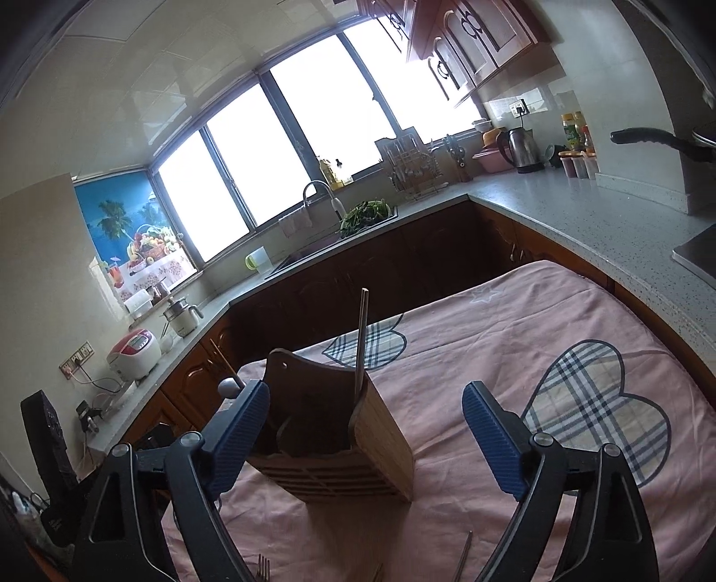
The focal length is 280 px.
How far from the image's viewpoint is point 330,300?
4.673ft

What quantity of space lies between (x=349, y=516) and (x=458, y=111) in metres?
2.107

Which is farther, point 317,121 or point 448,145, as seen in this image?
point 317,121

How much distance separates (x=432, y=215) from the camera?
117.1 cm

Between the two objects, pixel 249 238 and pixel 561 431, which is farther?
pixel 249 238

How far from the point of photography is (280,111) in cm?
158.5

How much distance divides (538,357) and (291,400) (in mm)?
304

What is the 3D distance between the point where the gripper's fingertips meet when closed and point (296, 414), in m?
0.134

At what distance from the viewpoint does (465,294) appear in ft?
1.697

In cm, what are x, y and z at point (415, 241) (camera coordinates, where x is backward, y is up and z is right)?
(-123.6, 30.5, 23.8)

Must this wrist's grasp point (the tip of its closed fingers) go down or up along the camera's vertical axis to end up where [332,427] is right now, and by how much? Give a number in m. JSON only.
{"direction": "down", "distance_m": 0.076}

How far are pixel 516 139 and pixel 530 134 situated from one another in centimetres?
8.3

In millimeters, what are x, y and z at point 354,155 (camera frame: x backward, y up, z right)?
(-1720, 1058, -65)

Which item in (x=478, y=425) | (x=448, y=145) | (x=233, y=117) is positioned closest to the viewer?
(x=478, y=425)

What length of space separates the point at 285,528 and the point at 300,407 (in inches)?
6.95

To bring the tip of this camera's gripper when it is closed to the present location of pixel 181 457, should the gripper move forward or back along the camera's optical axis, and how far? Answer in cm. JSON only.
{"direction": "back", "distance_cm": 7.1}

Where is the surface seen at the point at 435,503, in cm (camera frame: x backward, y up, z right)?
(-21.6, -19.5, 7.1)

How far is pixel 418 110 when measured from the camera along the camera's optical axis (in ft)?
4.997

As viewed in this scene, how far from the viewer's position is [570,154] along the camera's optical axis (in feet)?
2.065

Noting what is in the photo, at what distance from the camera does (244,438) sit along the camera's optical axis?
0.085 meters

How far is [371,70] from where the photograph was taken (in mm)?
1411

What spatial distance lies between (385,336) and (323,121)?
5.876 feet

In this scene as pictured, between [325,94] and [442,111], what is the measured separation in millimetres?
837

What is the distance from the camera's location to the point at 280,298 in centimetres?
144.3

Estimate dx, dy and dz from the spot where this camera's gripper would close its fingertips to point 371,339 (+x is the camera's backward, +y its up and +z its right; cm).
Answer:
(-41.2, -2.6, 1.3)

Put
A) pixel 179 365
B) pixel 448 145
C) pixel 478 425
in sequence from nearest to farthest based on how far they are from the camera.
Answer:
pixel 478 425
pixel 179 365
pixel 448 145

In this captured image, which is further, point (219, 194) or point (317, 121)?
point (219, 194)
